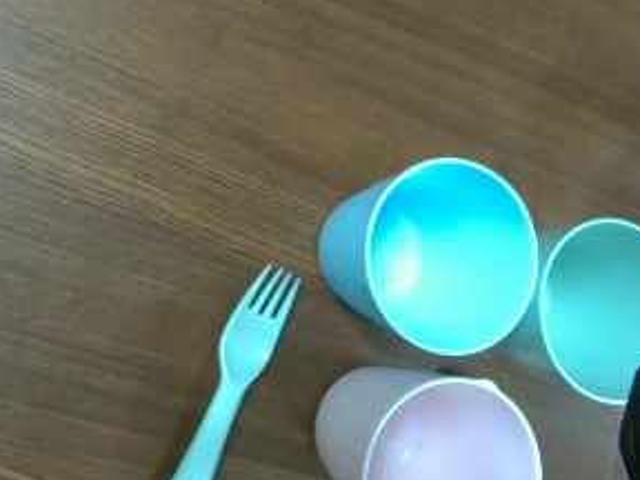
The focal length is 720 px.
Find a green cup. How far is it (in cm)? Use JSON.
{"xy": [603, 325], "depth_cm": 33.4}
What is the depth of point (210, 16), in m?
0.352
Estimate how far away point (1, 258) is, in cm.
31.2
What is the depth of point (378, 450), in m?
0.288
